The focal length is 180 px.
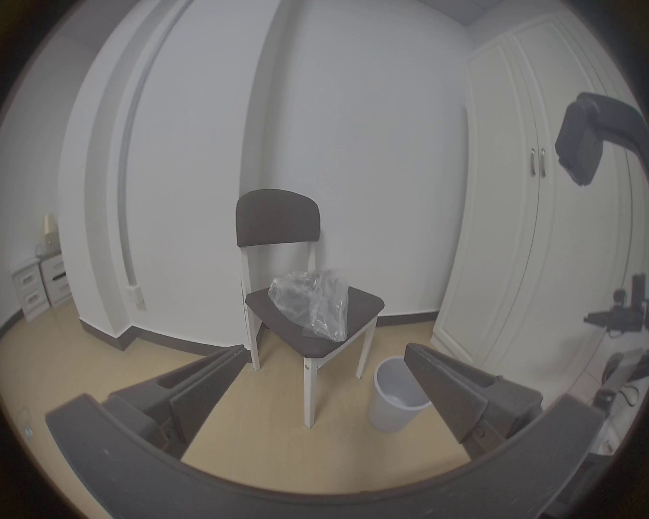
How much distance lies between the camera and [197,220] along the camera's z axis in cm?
55.9

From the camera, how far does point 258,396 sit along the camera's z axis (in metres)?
0.60

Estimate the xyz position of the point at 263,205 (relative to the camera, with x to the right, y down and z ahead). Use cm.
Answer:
(-20.9, -18.9, 56.9)

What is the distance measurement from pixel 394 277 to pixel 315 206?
2.131ft

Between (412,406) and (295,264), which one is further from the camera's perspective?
(295,264)

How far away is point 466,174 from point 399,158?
0.54m

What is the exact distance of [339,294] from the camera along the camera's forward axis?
476 millimetres

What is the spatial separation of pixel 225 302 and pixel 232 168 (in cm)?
52.8

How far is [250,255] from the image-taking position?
2.476ft

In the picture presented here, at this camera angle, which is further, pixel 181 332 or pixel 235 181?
pixel 181 332

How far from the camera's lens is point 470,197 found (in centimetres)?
69.6

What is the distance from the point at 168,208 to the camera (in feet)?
1.73

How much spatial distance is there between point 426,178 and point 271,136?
2.904ft

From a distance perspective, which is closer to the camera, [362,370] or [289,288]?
[289,288]

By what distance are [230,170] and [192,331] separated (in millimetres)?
753

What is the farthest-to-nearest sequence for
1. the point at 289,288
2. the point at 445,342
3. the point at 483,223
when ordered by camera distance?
the point at 445,342 → the point at 483,223 → the point at 289,288

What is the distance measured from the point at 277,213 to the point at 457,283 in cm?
95.0

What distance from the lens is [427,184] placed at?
2.920ft

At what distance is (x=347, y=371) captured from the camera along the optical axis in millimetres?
771

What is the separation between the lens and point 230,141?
49.2cm

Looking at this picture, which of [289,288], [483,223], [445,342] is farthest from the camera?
[445,342]

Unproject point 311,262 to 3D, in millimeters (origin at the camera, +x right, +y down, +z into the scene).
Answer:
(-61, 10, 829)

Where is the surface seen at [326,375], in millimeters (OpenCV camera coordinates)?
(11, 551, 741)
